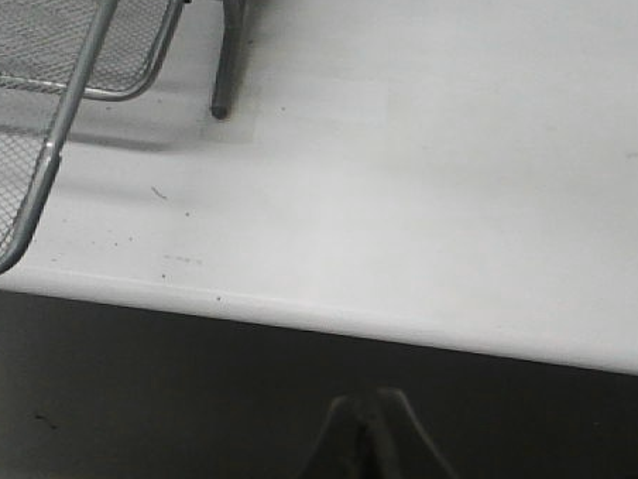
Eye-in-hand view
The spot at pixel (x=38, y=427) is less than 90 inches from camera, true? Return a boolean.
true
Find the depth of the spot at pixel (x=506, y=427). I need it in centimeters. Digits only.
106.5
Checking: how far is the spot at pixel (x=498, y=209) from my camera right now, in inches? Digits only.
15.0
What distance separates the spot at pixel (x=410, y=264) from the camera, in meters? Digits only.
0.369
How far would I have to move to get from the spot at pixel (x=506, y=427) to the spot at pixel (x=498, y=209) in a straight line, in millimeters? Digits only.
776
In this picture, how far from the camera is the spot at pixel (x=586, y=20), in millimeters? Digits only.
434
